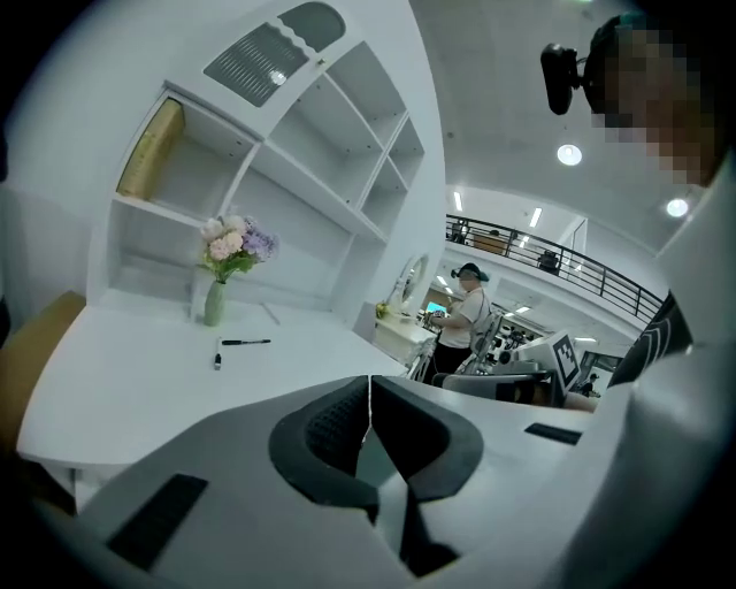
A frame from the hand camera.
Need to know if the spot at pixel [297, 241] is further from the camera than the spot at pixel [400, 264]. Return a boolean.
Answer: False
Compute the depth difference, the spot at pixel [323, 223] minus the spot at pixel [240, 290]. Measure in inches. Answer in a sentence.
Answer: It's 9.0in deeper.
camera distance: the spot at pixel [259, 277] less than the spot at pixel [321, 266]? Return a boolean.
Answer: True
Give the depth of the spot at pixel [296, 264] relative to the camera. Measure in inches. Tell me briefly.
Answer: Estimated at 32.8in.
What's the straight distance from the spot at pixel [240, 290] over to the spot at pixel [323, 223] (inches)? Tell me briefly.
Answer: About 20.5in apart.
